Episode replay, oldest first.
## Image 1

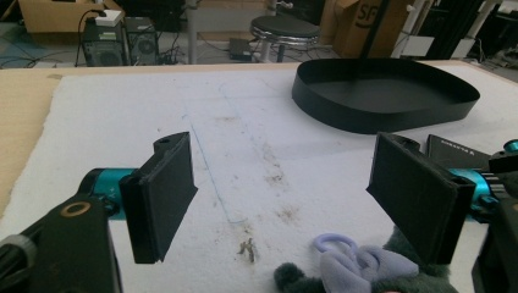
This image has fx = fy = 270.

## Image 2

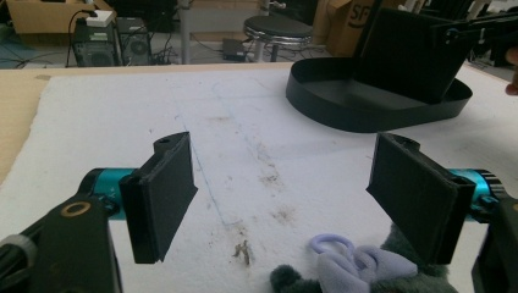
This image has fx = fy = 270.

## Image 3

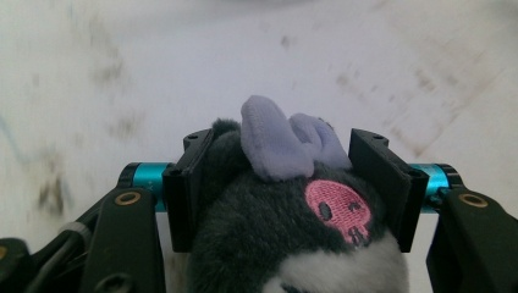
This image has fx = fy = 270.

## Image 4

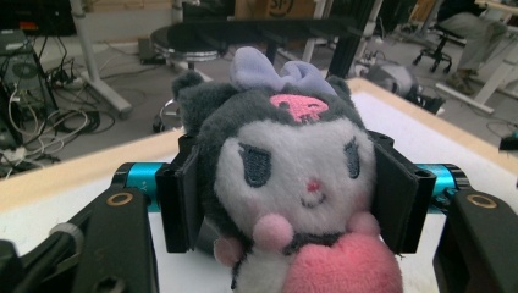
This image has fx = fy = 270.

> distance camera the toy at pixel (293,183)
77 millimetres
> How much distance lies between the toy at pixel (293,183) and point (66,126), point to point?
1576 millimetres
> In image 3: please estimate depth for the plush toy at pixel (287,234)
67 millimetres
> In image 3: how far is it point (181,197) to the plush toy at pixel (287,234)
31 millimetres
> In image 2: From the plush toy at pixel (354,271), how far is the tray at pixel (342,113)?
198 millimetres
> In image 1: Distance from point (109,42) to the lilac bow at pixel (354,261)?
1408 millimetres
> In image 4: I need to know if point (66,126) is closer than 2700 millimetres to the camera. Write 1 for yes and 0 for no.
1
